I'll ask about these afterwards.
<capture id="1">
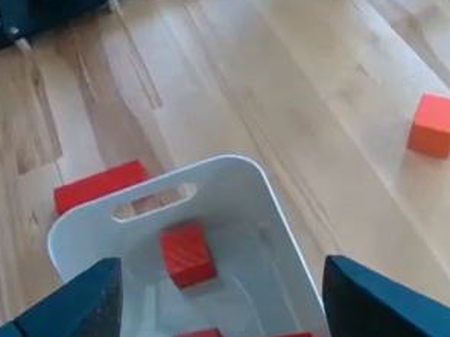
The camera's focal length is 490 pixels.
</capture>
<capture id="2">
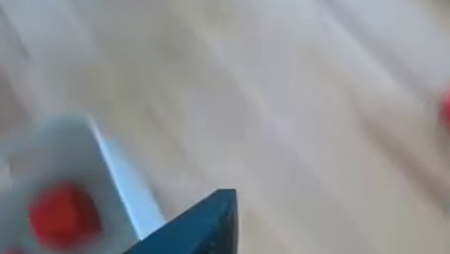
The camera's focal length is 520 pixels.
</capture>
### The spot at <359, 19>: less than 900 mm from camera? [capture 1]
Yes.

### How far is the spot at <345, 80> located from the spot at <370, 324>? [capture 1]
Approximately 363 mm.

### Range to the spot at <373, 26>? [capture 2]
The depth is 372 mm.

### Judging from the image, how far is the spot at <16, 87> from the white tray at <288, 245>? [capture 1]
Best guess: 345 mm.

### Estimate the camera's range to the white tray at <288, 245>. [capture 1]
It's 284 mm away.

